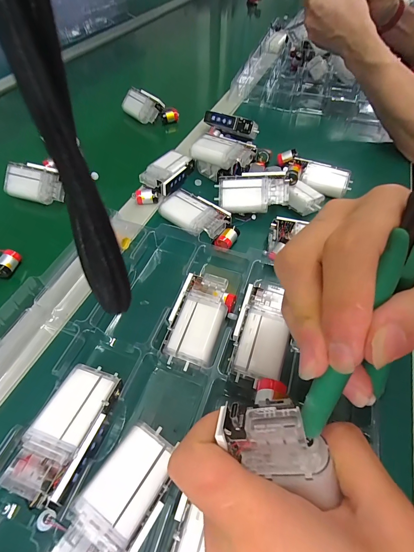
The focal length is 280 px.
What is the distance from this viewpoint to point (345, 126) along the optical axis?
0.465 meters

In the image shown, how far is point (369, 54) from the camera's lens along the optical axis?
1.290 ft

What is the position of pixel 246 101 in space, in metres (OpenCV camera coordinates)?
(0.073, -0.327, 0.521)

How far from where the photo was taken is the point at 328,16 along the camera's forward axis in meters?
0.427

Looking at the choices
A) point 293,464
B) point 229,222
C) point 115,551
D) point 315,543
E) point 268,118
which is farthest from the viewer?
point 268,118

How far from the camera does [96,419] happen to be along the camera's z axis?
18.6 centimetres

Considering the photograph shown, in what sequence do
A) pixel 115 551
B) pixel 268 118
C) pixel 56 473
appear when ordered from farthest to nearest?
1. pixel 268 118
2. pixel 56 473
3. pixel 115 551

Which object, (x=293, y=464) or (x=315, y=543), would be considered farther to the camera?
(x=293, y=464)

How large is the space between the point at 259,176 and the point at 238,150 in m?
0.059

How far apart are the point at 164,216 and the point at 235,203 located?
0.278 feet

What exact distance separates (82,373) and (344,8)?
2.173 ft

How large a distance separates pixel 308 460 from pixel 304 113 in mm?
542

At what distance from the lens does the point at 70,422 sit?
184 mm

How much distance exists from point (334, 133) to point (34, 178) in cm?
46.6

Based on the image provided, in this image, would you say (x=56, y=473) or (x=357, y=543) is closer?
(x=357, y=543)

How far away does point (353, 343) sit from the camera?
0.099 meters

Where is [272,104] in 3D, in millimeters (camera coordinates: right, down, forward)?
(124, -324, 525)

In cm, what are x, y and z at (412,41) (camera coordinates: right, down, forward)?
(41.7, -47.5, 56.4)

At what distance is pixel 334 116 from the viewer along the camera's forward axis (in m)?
0.469

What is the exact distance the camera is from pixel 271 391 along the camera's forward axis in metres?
0.148

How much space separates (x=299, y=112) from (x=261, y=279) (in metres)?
0.381

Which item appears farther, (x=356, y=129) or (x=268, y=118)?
(x=268, y=118)

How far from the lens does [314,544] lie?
93 mm
